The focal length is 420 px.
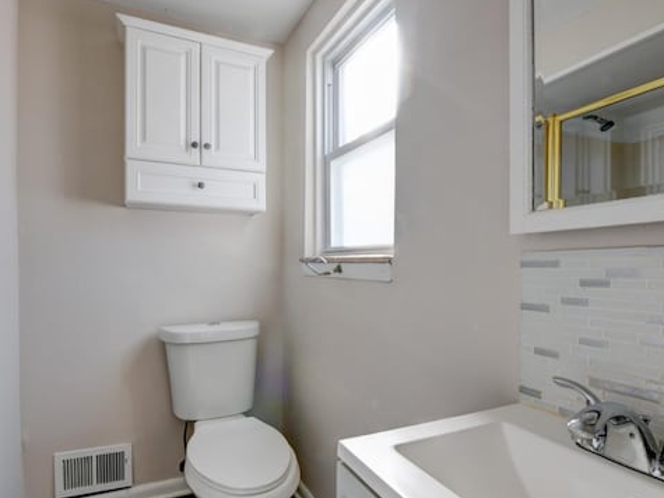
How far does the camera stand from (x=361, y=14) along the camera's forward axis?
1652 mm

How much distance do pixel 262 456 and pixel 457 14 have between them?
59.4 inches

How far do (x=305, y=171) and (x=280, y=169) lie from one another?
32 cm

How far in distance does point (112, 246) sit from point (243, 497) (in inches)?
48.0

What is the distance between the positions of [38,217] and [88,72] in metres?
0.69

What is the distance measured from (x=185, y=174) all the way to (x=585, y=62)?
1529 mm

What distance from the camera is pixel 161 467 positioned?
2.00 metres

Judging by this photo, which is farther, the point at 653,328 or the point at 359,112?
the point at 359,112

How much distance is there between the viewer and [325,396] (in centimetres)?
174

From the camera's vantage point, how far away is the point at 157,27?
176 centimetres

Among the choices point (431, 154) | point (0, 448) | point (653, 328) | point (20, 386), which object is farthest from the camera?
point (20, 386)

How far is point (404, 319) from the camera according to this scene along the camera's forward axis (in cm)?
124

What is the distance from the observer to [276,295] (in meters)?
2.24

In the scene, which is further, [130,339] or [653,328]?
[130,339]

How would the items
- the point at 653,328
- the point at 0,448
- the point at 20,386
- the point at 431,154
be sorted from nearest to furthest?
the point at 653,328, the point at 431,154, the point at 0,448, the point at 20,386

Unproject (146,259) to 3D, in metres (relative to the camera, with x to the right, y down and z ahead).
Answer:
(-0.88, 0.05, 1.96)

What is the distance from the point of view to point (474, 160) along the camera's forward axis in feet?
3.27

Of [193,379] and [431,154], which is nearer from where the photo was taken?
[431,154]

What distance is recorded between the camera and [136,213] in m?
1.95

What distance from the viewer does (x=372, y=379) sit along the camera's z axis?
4.57ft

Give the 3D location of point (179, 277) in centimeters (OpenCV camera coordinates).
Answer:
(-74, 14, 202)

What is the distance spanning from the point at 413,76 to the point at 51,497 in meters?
2.21

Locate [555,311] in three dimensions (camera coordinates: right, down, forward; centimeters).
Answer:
(42, 12, 81)
